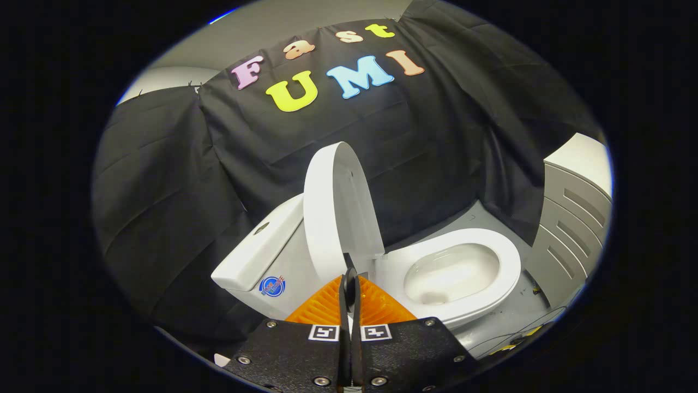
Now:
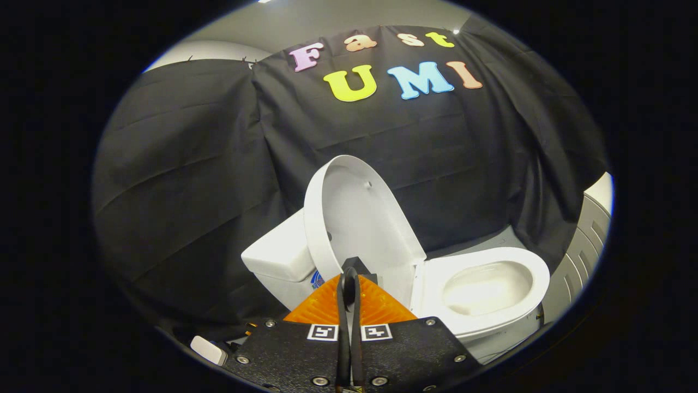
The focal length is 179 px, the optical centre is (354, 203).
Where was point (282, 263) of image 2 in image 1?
[236, 280]
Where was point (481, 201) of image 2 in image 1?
[442, 184]
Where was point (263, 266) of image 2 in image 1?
[228, 283]
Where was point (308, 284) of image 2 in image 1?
[258, 292]
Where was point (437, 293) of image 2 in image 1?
[398, 287]
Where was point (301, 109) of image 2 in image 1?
[248, 127]
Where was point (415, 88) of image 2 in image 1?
[355, 85]
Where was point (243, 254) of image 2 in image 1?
[212, 275]
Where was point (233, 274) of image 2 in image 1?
[222, 295]
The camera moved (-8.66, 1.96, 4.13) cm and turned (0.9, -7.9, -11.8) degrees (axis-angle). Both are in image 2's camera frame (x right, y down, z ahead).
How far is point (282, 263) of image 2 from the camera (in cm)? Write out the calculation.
In image 1: (236, 280)
Lens distortion: too large to triangulate
Depth by eye ≈ 17.6 cm
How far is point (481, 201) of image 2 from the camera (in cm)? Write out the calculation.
In image 1: (442, 184)
Lens distortion: too large to triangulate
Depth by eye ≈ 96.6 cm
